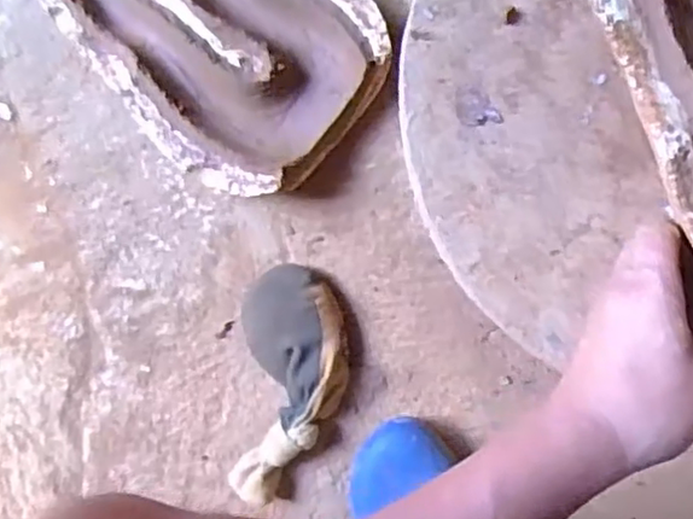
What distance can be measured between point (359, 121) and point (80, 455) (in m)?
0.430

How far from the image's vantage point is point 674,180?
1.190 feet

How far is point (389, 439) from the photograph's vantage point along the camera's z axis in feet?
2.223

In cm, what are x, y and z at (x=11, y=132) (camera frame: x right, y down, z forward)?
(-34.1, -13.1, 75.1)

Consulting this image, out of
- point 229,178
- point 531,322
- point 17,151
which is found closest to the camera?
point 531,322

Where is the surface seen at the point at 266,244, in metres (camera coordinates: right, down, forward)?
(-0.080, -0.016, 0.727)

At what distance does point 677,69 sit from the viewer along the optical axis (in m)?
0.371

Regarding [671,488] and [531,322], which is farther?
[671,488]

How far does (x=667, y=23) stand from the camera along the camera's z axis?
37.1 cm

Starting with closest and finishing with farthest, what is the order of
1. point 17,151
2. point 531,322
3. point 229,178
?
point 531,322 < point 229,178 < point 17,151

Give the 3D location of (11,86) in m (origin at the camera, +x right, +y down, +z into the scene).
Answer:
(-0.339, -0.177, 0.745)

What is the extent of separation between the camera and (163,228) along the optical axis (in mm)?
737

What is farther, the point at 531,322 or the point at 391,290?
the point at 391,290

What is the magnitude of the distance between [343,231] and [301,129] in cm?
10.9

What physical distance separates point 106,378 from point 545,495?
52.8 cm

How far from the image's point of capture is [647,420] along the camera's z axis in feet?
1.096

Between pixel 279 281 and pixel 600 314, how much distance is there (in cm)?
36.3

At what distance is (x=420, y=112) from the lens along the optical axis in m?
0.440

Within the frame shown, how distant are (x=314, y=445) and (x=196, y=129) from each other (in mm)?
323

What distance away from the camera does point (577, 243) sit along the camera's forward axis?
1.412 ft

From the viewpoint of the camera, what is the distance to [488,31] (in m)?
0.435

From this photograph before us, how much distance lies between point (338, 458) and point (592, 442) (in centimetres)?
41.9

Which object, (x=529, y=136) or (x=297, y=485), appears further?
(x=297, y=485)
